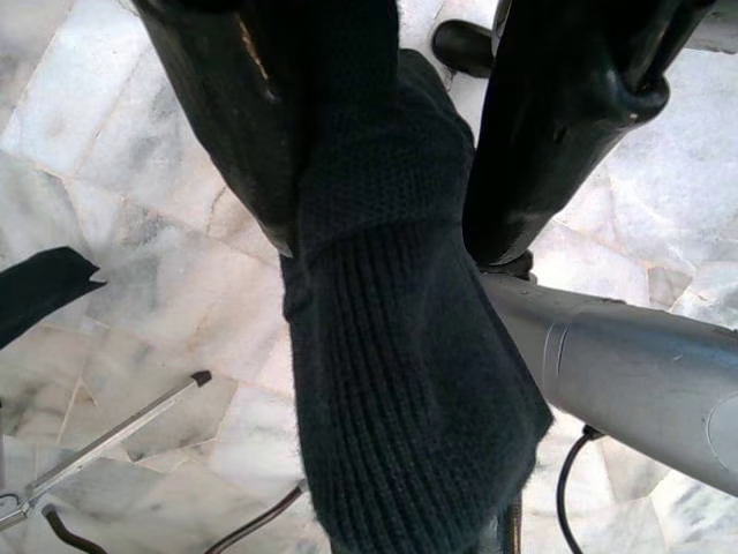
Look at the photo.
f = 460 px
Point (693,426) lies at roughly 252 mm from the camera.
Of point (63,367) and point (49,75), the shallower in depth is point (49,75).
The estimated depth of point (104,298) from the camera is 882 mm.
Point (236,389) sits 985 mm from the camera.
